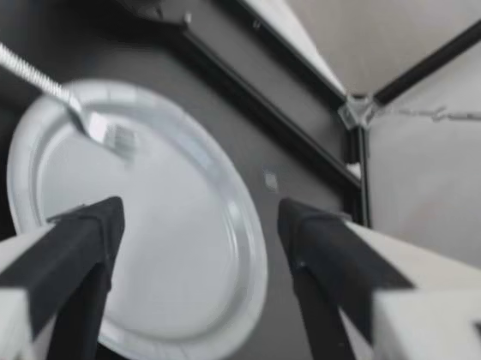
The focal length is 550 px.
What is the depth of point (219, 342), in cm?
44.3
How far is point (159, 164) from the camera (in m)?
0.510
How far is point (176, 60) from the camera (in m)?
0.609
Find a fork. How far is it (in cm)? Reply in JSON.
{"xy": [116, 137], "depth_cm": 48.7}
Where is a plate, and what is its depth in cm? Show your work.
Position in the image: (184, 303)
Edges: (50, 98), (237, 348)
Apparent size = sqrt((237 - 50)**2 + (348 - 98)**2) = 312 px
Real size ~ 25.6 cm
Distance from the camera = focal length * real size / apparent size = 550 * 25.6 / 312 = 45.1 cm
